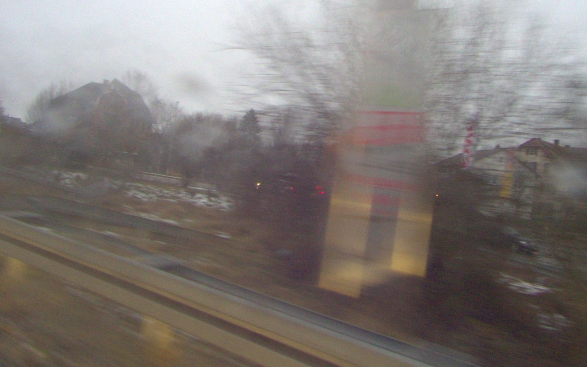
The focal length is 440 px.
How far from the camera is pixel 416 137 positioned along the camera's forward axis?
363 cm

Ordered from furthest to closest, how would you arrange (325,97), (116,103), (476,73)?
(116,103), (325,97), (476,73)

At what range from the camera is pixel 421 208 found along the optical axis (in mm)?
3605

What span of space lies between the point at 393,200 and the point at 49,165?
1507cm

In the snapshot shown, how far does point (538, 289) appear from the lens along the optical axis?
15.7 meters

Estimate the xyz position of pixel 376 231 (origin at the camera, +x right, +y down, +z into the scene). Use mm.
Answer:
(625, 345, 3300)

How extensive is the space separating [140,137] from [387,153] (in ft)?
76.9

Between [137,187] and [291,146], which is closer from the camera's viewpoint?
[291,146]

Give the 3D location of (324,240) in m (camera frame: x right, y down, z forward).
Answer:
(0.52, 0.90, 7.29)

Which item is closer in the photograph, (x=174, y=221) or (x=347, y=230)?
(x=347, y=230)

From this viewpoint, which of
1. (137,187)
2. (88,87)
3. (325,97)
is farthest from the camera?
(88,87)

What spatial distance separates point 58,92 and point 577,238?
139 feet

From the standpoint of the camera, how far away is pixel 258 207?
6052 millimetres

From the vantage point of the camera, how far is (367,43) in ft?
9.03

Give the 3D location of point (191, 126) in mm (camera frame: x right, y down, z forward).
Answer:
(-12375, -6692, 52903)

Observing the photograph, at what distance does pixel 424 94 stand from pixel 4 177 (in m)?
9.71

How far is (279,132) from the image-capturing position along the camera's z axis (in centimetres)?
684

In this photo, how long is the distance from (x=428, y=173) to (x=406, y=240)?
0.56 metres

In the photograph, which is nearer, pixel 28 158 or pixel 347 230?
pixel 347 230

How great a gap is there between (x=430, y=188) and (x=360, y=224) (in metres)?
0.97

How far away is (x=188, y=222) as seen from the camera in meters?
11.7

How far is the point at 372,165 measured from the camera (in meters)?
2.82

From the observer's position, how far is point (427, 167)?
3.60 metres
